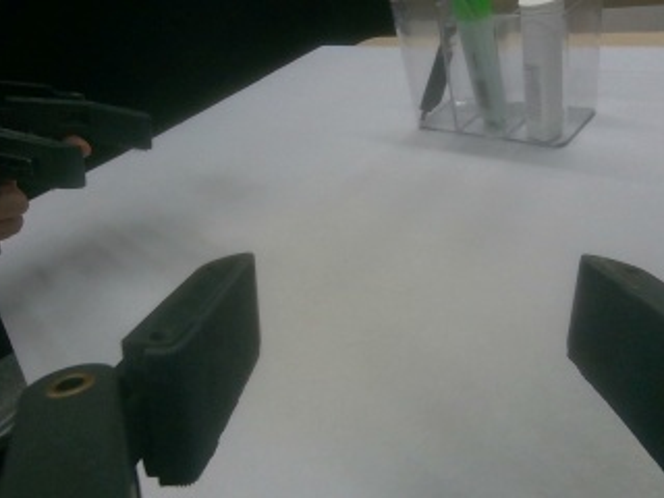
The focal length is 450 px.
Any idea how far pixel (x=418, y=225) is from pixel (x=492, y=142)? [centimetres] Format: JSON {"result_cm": 10.2}
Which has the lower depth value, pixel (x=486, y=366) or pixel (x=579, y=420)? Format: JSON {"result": "pixel (x=579, y=420)"}
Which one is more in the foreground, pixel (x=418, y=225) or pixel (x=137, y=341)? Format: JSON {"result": "pixel (x=137, y=341)"}
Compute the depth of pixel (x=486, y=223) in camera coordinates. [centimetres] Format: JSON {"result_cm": 25.5}
